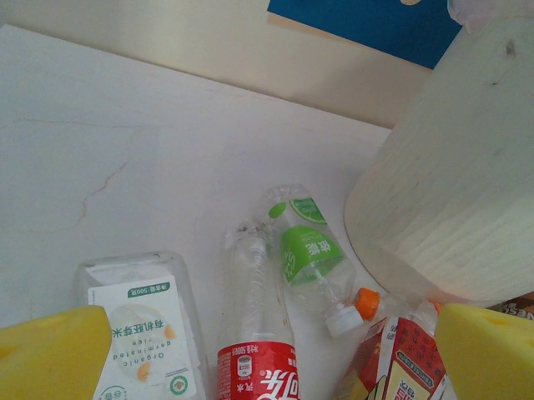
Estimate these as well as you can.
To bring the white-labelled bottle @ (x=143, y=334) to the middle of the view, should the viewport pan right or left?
left
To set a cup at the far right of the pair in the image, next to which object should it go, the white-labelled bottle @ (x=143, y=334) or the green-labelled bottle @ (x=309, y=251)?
the green-labelled bottle
